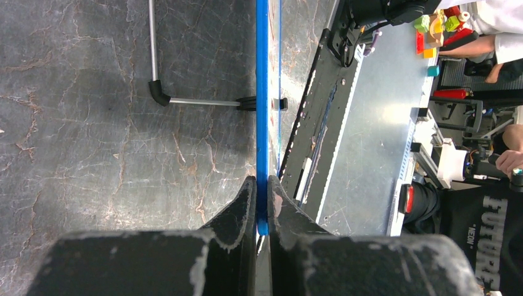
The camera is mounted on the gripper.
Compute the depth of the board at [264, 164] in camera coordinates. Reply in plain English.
The z-distance from the camera to the board at [264, 164] is 5.2 in.
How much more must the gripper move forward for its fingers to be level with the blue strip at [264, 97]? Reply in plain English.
Ignoring sideways offset, the blue strip at [264, 97] is ahead of the fingertips along the gripper's axis by 0.8 in.
